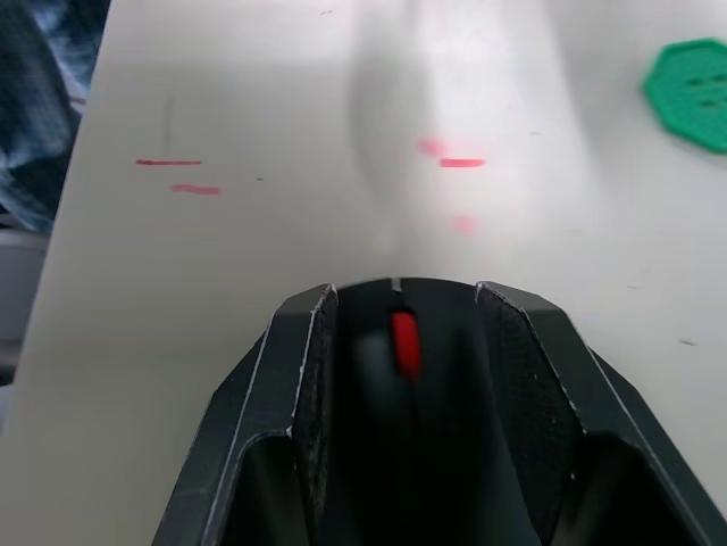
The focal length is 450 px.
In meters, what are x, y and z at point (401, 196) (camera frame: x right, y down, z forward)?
(0.012, -0.024, 0.140)

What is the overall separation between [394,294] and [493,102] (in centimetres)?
9.2

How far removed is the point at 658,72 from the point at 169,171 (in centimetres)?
17.5

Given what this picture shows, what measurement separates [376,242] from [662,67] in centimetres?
12.7

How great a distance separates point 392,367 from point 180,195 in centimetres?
8.9

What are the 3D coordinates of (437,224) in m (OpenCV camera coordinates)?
(0.023, -0.014, 0.136)

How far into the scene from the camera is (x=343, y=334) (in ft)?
0.324

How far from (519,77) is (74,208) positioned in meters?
0.162

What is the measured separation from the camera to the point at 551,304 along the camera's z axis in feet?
0.244

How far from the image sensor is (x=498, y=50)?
0.173 meters

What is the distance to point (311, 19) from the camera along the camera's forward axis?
17.7cm

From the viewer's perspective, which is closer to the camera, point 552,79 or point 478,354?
point 478,354

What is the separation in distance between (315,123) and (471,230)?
0.065 metres

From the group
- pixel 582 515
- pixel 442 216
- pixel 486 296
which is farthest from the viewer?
pixel 442 216

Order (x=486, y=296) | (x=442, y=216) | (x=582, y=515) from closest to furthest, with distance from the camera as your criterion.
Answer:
(x=582, y=515) < (x=486, y=296) < (x=442, y=216)

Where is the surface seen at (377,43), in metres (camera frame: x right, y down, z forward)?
(0.006, -0.088, 0.171)

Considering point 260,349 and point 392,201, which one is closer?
point 260,349

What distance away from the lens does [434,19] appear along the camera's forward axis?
179 mm

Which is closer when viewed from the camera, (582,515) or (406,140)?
(582,515)

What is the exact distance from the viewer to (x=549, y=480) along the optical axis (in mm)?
63

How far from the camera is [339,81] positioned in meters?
0.162

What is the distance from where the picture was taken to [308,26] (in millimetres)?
176

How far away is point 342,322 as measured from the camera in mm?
100
